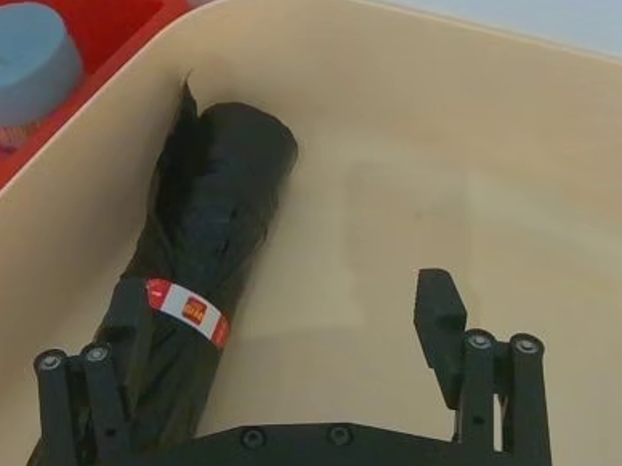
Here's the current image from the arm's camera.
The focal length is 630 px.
Operator: Could you check which is nearer to the camera, the garbage bag at 183,297 or the surface at 130,216?
Options: the garbage bag at 183,297 | the surface at 130,216
Robot: the garbage bag at 183,297
Operator: Compute the depth of the surface at 561,112 in camera coordinates.
Options: 12.8 cm | 21.8 cm
Robot: 21.8 cm
Operator: Range to the surface at 323,415?
Options: 35.5 cm | 23.3 cm
Robot: 23.3 cm
Operator: Checking: how far is the surface at 236,249 from my camera right now?
Options: 23.1 cm | 49.3 cm
Robot: 23.1 cm
Operator: Tell me how far into the scene the surface at 140,63 sits, measured from the camera.
Options: 22.7 cm | 8.9 cm | 36.3 cm | 14.2 cm
Robot: 22.7 cm
